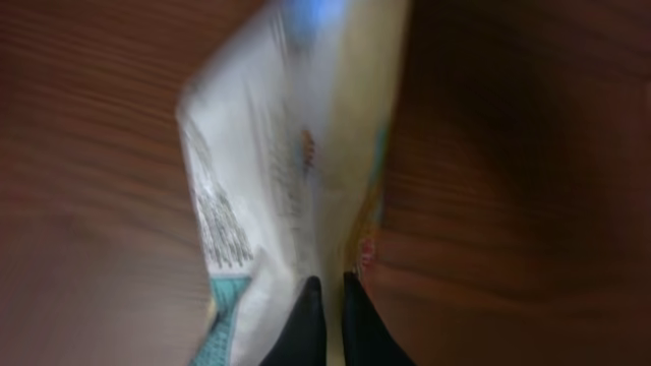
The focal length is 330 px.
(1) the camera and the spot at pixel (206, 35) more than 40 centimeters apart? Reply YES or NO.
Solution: NO
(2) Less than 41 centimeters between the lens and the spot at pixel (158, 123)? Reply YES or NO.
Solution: YES
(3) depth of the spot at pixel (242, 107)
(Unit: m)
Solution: 0.195 meters or so.
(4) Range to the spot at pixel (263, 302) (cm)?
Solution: It's 21.0 centimeters away.
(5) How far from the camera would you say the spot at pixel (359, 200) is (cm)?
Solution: 22.7 centimeters.
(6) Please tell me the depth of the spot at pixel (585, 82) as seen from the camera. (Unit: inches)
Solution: 9.7 inches, roughly.
